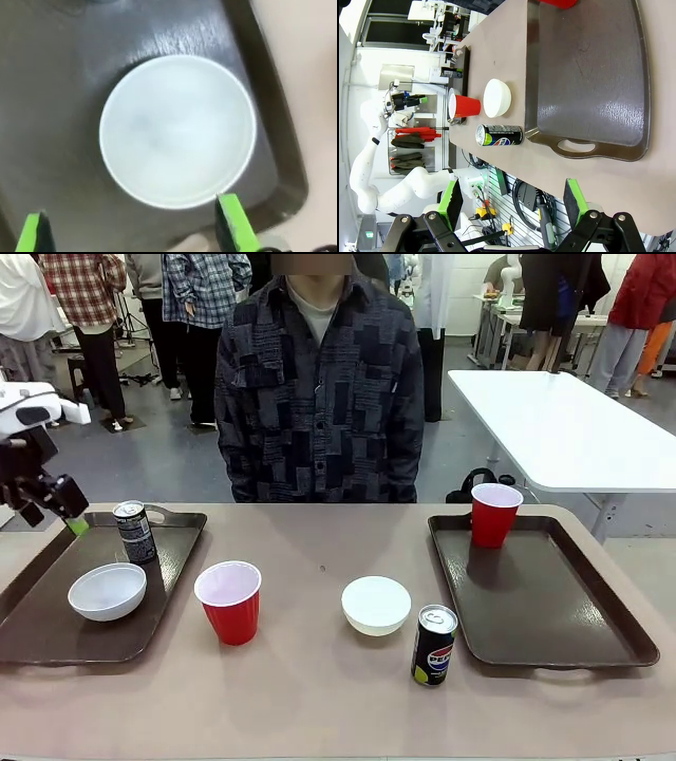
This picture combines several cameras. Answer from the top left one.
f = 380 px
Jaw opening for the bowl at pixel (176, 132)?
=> around 4.7 in
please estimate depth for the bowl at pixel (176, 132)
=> around 12.2 in
